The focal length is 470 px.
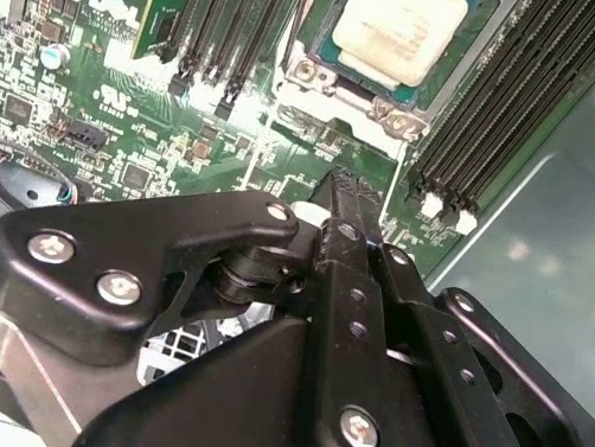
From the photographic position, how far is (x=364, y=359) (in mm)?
75

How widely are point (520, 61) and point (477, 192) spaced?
62 millimetres

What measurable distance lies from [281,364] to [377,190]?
0.168 metres

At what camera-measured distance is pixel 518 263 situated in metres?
0.203

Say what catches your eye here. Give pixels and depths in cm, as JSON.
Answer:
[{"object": "cpu", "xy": [407, 13], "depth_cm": 18.1}]

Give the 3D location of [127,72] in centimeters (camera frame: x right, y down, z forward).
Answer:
(-7.4, -6.5, 20.6)

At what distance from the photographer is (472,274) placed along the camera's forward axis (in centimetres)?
23.0

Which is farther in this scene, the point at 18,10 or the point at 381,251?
the point at 18,10

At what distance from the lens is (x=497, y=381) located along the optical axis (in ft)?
0.338

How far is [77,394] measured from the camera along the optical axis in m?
0.063

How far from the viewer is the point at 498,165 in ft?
0.723

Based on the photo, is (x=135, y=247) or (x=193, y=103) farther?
(x=193, y=103)

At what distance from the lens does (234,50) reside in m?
0.197

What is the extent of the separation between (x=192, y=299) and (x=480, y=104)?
0.535ft

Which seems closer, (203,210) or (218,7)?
(203,210)

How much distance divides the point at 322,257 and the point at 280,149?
126 millimetres

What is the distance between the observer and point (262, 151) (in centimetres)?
22.4

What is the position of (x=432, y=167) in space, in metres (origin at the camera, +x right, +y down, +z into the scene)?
(0.064, -0.027, 0.223)
